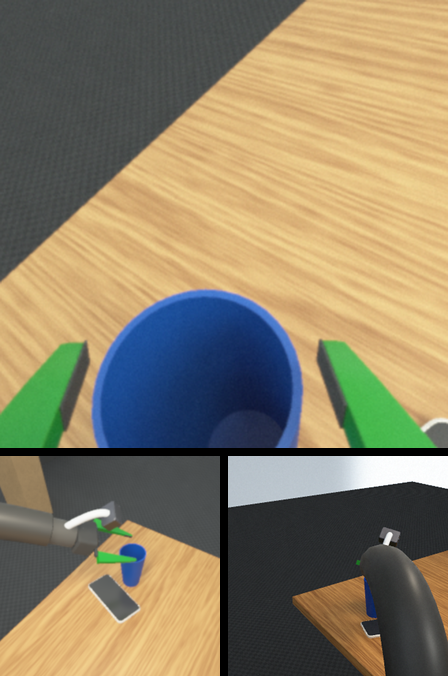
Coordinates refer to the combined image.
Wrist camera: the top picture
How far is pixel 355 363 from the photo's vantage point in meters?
0.107

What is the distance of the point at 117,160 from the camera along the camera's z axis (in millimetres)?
1558

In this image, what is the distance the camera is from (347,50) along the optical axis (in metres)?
0.424

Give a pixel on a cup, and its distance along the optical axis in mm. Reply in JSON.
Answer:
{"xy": [200, 405], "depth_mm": 212}

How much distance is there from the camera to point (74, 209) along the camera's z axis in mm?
1447

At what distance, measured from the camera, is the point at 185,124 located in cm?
40.6

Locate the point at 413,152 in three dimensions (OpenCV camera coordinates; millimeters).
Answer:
(140, -53, 330)

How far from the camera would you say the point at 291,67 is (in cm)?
42.6

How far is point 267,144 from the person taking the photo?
367 millimetres

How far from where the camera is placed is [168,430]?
0.613 feet
